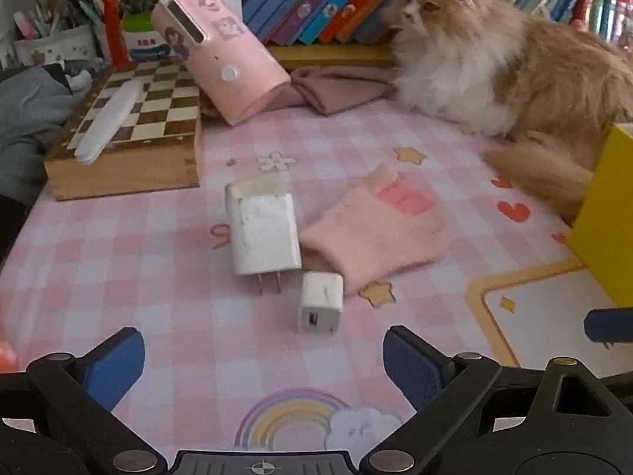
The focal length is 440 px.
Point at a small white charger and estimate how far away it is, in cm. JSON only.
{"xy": [323, 289], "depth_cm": 26.4}
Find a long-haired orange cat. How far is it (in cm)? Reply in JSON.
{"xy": [489, 67], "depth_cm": 45.1}
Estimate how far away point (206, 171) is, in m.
0.42
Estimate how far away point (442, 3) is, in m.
0.44
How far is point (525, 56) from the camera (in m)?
0.44
